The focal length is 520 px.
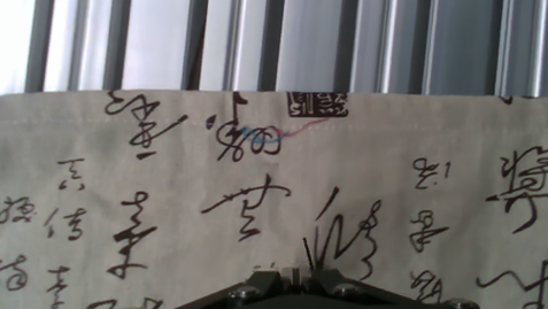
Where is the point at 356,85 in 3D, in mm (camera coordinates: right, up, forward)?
(44, 36, 271)

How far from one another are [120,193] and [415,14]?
0.180m

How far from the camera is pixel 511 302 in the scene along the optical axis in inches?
10.36

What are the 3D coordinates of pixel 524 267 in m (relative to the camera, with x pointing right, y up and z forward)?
(0.128, -0.058, 0.262)

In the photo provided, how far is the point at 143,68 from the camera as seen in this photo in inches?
10.78

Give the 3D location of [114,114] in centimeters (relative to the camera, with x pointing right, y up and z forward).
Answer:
(-8.1, 2.1, 26.8)

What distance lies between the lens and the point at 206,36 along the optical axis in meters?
0.273

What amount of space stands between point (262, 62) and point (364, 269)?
0.120 m

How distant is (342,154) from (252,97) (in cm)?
5.6

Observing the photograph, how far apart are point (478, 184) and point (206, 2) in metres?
0.171

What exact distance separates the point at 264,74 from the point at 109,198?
10.1 cm

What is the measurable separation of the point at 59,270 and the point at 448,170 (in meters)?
0.205

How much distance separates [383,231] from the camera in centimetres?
26.8

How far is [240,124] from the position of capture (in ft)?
0.882

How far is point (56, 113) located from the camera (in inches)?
10.56

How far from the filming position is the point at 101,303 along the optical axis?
0.272 meters

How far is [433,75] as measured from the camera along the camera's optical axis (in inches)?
10.61

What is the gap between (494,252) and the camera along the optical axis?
0.867ft
